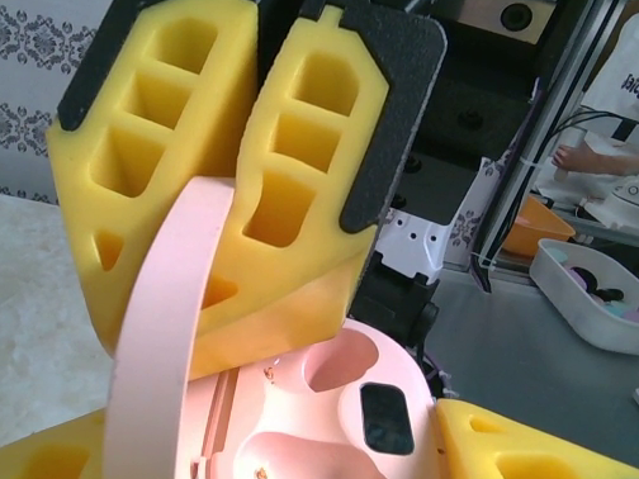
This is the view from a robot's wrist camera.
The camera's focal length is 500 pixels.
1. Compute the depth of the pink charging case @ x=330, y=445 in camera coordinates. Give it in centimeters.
Roughly 7.6 cm.
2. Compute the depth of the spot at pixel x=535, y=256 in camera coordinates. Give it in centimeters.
Roughly 91.3 cm.
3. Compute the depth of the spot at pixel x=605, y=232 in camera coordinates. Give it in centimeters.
Roughly 131.8 cm.
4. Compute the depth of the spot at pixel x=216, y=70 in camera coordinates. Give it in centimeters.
Roughly 8.4 cm.
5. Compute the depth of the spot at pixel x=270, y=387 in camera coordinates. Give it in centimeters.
Roughly 8.4 cm.
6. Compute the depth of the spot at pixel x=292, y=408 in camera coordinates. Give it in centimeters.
Roughly 8.1 cm.
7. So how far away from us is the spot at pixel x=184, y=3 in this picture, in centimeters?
About 8.8 cm from the camera.
